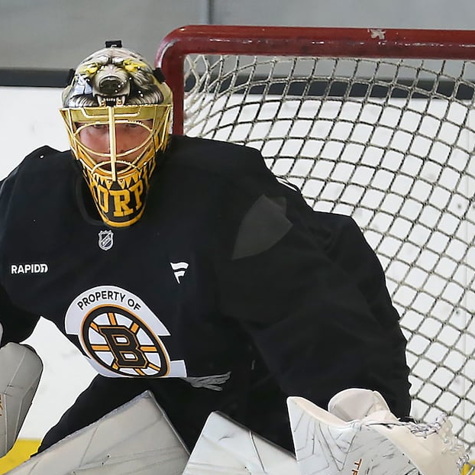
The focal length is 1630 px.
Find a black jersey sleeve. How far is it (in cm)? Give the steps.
Location: (312, 298)
Edges: (242, 192), (398, 415)
Apparent size = sqrt((398 - 242)^2 + (415 - 192)^2) = 272 px
Physical size ≈ 42.8 cm
Depth = focal length * physical size / apparent size = 1630 * 42.8 / 272 = 256.5 cm
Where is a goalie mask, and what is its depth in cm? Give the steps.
Location: (117, 129)
Edges: (114, 41), (121, 226)
Apparent size = sqrt((121 - 114)^2 + (226 - 41)^2) = 185 px
Physical size ≈ 29.5 cm
Depth = focal length * physical size / apparent size = 1630 * 29.5 / 185 = 259.9 cm
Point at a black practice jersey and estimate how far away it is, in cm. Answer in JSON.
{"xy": [190, 285], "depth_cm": 259.2}
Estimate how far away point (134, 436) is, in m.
2.818
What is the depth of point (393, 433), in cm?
233.3
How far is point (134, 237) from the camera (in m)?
2.630
